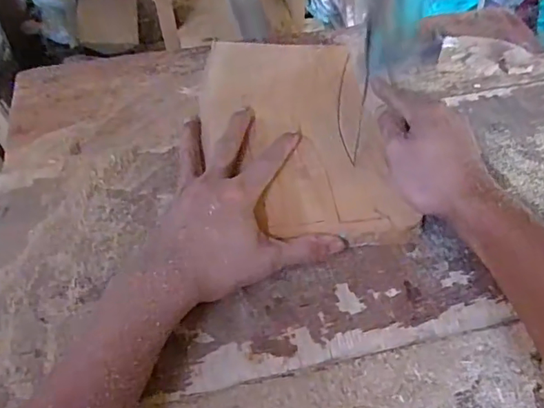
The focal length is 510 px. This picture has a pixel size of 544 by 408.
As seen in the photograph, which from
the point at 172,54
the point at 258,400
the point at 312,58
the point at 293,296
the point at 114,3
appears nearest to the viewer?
the point at 258,400

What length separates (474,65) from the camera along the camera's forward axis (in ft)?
1.88

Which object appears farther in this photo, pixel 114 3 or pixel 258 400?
pixel 114 3

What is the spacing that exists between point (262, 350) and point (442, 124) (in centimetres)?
22.9

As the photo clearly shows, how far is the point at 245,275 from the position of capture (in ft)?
1.19

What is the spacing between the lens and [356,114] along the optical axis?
1.575 ft

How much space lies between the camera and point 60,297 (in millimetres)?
390

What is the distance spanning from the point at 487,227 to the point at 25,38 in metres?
1.56

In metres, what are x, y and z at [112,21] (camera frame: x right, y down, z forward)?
(-0.458, -0.524, 1.463)

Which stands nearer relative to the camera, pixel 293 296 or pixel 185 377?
pixel 185 377

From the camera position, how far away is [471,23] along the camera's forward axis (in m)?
0.63

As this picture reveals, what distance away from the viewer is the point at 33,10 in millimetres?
1532

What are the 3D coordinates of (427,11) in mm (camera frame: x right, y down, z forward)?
(445, -550, 1455)

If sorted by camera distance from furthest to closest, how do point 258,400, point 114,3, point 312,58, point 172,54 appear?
point 114,3 > point 172,54 > point 312,58 > point 258,400

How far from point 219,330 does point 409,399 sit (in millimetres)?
142

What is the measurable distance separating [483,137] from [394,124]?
10.6cm

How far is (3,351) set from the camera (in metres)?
0.36

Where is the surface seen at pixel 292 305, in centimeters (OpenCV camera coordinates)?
(1.6, 7.7, 38.7)

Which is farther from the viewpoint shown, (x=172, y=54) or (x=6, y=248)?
(x=172, y=54)

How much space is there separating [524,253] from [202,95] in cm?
31.3

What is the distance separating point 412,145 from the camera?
410mm

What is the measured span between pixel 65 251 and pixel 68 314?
59 millimetres

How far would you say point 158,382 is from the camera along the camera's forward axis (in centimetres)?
34.9
